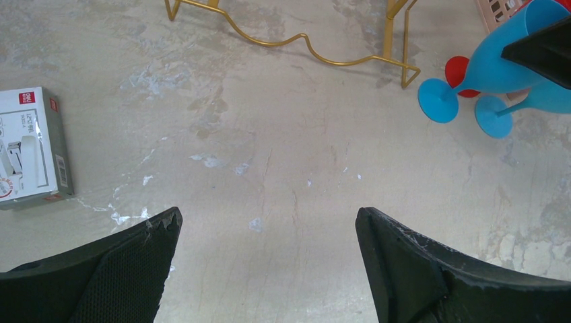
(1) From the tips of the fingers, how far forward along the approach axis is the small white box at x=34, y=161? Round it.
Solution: 10cm in the pointing direction.
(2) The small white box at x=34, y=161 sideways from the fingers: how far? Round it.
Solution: 23cm to the left to line up with the small white box at x=34, y=161.
